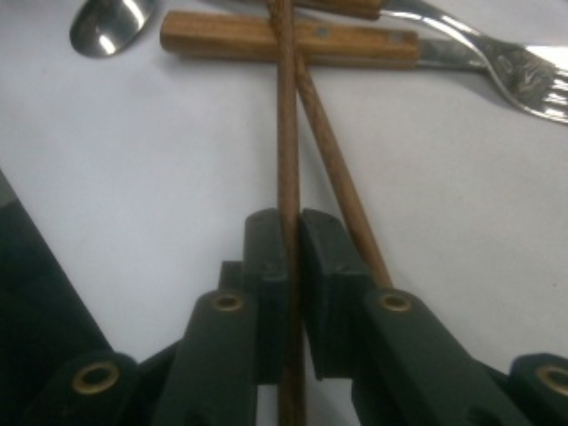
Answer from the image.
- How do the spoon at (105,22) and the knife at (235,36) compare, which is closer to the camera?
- the knife
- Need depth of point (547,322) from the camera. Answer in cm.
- 10.8 cm
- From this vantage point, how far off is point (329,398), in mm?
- 85 mm
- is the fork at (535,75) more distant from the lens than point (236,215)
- yes
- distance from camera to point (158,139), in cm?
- 13.8 cm
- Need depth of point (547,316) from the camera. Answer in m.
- 0.109 m
